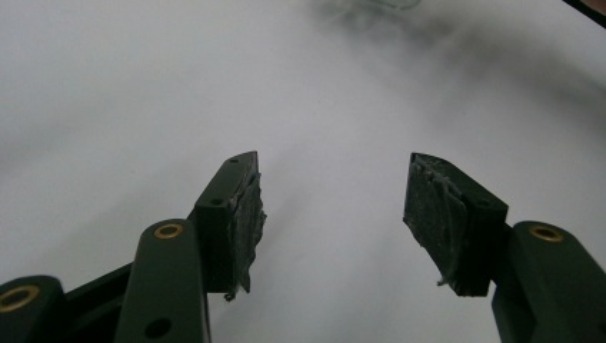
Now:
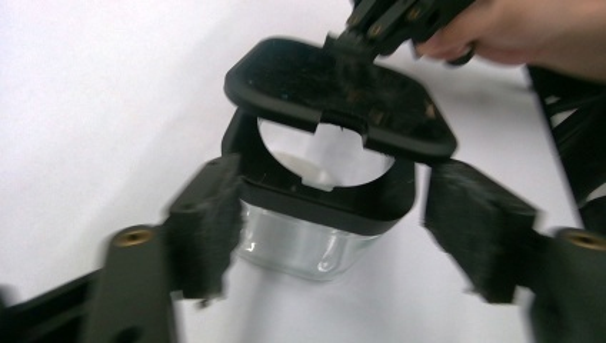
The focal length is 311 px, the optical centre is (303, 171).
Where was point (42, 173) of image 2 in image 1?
out of view
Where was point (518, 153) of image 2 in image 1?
[590, 150]
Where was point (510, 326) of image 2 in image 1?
hidden
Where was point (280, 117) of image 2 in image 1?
moved
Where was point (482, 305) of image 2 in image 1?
hidden
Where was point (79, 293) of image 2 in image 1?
on the gripper
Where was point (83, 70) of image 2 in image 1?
out of view
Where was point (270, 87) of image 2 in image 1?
out of view
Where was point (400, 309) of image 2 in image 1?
hidden
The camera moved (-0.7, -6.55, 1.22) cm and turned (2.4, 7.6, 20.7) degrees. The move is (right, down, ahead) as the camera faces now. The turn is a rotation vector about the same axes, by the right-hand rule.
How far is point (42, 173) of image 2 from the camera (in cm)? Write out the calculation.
In image 1: out of view, so can't triangulate
Depth ~ 17.4 cm
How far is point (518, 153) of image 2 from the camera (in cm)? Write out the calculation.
In image 1: (590, 150)
Lens distortion: small
Corrected for the turn = (590, 150) rotated by (-2.4, -7.6, -20.7) degrees = (500, 82)
Parallax in y = 82 - 153 = -71 px
Pixels from centre = 82 - 171 = -89 px
Depth = (focal length * move down - pixels from centre * move ahead) / parallax = (311 * (-6.55) - (-89) * 1.22) / (-71) = (-2037.05 - (-108.58)) / (-71) = -1928.47 / (-71) = 27.2 cm
